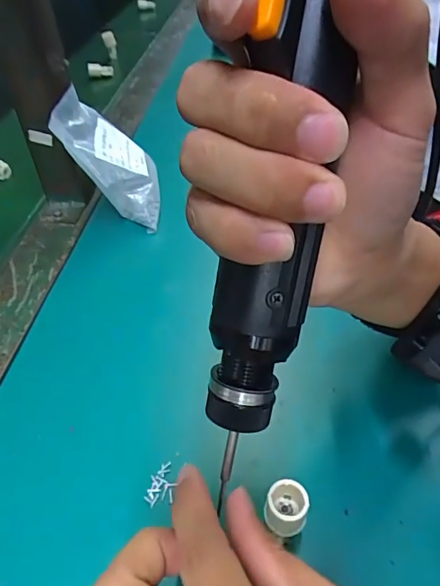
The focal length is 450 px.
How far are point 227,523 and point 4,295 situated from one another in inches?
10.65

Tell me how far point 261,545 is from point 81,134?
1.207ft

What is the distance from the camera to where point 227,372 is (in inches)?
6.20

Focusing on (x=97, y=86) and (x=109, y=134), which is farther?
(x=97, y=86)

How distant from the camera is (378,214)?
0.508 ft

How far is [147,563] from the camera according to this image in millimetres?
153

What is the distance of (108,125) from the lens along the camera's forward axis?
1.417 ft

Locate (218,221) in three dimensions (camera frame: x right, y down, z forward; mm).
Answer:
(0, -22, 137)

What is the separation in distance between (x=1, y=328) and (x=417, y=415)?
29.5 cm

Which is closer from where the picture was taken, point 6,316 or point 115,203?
point 6,316

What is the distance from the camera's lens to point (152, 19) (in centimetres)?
115.1

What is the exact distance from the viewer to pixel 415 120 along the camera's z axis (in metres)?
0.138

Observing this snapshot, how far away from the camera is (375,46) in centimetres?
12.1

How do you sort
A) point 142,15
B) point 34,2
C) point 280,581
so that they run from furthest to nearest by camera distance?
1. point 142,15
2. point 34,2
3. point 280,581

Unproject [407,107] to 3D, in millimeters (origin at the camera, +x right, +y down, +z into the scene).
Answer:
(57, -56, 136)

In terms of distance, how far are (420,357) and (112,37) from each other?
0.826 m

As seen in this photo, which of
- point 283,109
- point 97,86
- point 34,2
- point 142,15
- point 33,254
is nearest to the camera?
point 283,109

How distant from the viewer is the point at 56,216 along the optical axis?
432mm

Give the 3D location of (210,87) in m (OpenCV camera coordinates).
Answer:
(-0.003, -0.058, 0.128)

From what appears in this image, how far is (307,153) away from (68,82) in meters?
0.336

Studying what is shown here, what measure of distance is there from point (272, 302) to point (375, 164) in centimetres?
5.6

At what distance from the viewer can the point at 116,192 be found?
407 mm

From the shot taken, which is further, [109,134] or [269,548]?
[109,134]
